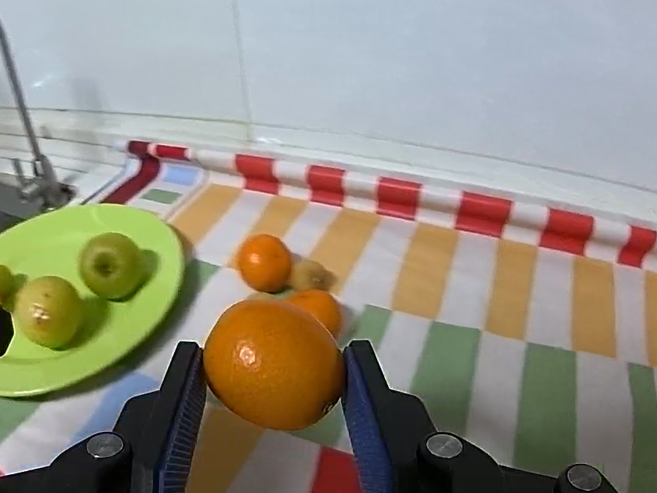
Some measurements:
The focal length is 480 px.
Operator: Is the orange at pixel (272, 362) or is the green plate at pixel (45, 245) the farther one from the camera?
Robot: The green plate.
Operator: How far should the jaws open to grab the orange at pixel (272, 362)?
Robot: 34 millimetres.
